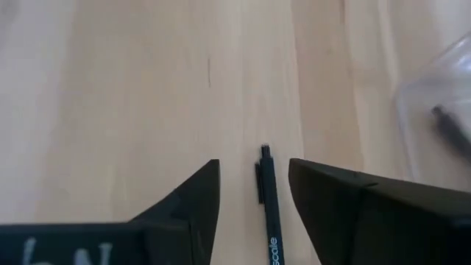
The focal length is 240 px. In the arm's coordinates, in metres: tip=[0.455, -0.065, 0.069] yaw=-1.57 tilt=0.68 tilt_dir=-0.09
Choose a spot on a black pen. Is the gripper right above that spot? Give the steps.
Black pen: pixel (268, 214)
Going straight down, the gripper lands at: (240, 188)
Offset right in the picture ≈ 0.020 m
Offset up in the picture ≈ -0.018 m
Picture right, in the arm's axes = (cos(yaw), sin(yaw)) = (cos(-1.57), sin(-1.57)) = (0.001, -1.000)
Picture up, in the arm's axes = (-sin(yaw), cos(yaw)) = (1.000, 0.001)
Move = offset right × picture right + offset up × picture up = 0.020 × (0.001, -1.000) + (-0.018) × (1.000, 0.001) = (-0.018, -0.020) m
Goal = tip + move = (0.455, -0.065) + (-0.018, -0.020) = (0.437, -0.085) m
Length of the move = √((-0.018)² + (-0.020)²) = 0.027 m
Lined up (within 0.02 m)? 0.027 ≥ 0.02, so no
